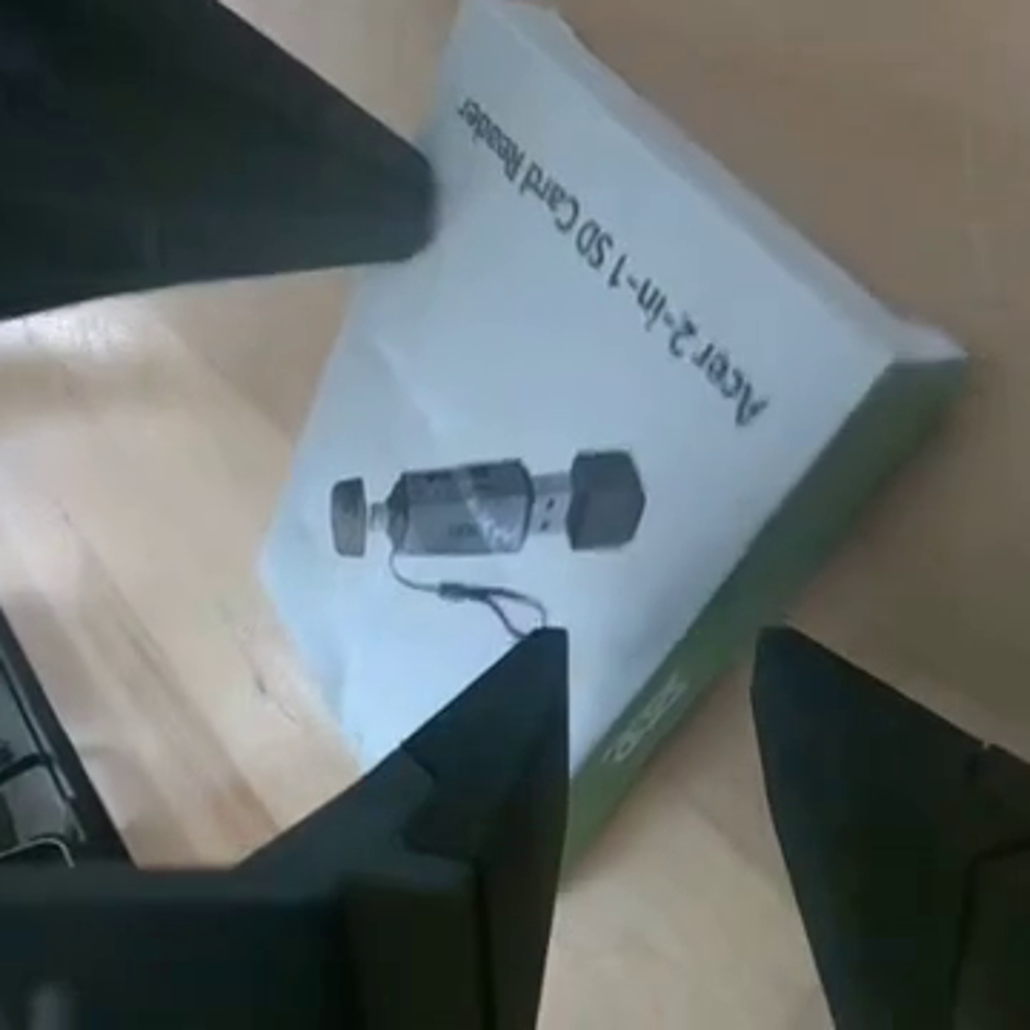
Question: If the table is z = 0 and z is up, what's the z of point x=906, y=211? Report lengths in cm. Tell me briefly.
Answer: It's 0.0 centimetres up.

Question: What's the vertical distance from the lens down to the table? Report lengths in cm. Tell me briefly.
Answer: The camera is at 9.6 centimetres.

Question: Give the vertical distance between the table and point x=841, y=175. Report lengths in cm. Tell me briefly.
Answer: It's 0.0 centimetres up.

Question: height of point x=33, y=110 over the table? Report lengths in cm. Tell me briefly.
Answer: It's 6.1 centimetres up.

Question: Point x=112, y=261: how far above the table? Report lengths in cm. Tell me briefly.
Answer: It's 4.7 centimetres up.

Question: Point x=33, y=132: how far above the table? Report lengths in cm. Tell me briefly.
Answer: It's 6.1 centimetres up.

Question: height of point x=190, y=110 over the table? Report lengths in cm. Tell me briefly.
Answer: Its height is 4.1 centimetres.

